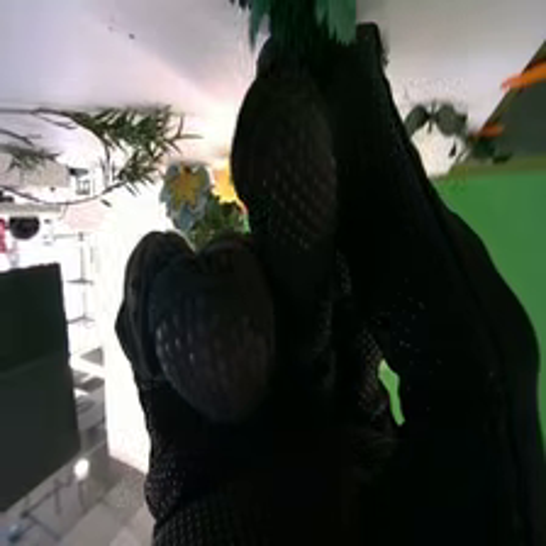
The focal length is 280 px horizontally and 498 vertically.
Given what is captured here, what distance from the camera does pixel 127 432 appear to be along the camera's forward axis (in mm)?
3544

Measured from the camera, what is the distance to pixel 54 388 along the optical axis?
834 millimetres

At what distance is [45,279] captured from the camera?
0.799 metres

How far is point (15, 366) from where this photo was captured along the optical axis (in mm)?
728

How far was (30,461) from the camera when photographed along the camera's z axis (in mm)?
769

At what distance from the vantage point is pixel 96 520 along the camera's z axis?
330.3 cm

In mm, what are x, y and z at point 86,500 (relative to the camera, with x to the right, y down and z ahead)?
(-2408, 1648, 3472)

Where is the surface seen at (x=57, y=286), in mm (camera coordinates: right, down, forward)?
(-670, 27, 836)

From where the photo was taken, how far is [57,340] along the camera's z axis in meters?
0.838

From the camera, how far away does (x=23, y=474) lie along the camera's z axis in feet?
2.470

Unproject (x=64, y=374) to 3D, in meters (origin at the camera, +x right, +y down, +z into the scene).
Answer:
(-0.669, 0.184, 0.864)

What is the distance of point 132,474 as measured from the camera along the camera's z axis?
141.77 inches

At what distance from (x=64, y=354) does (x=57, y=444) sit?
0.155 meters
